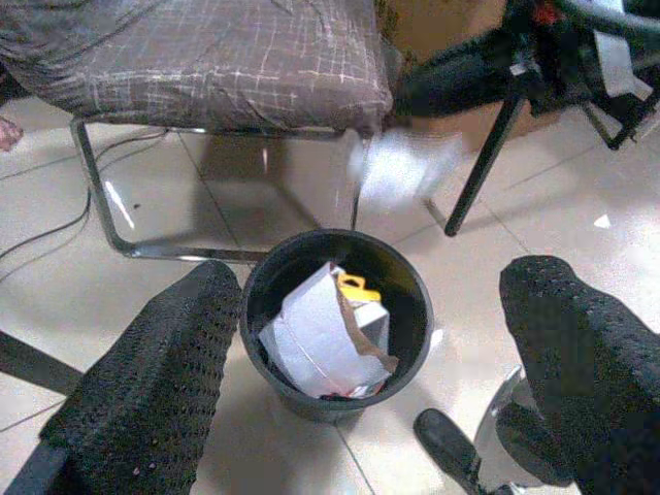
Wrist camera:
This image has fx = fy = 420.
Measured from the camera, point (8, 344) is 0.383 metres away.
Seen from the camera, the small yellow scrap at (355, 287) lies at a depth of 0.638 metres.
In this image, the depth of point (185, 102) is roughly 0.517 metres.
